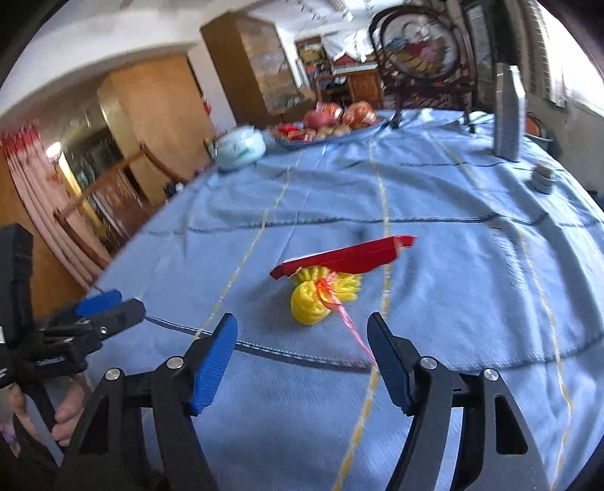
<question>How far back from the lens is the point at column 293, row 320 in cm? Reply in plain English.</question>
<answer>18.4 cm from the camera.</answer>
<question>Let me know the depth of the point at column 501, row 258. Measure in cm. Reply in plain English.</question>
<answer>Maybe 15.8 cm.</answer>
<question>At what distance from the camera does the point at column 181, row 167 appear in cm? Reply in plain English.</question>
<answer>About 194.3 cm.</answer>
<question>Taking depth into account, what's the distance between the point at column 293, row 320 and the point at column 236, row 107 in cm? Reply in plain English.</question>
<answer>~262.5 cm</answer>
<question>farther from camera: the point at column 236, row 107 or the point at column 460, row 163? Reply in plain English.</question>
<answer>Probably the point at column 236, row 107.</answer>
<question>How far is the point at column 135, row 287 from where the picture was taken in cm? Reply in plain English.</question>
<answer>It's about 28.6 cm away.</answer>
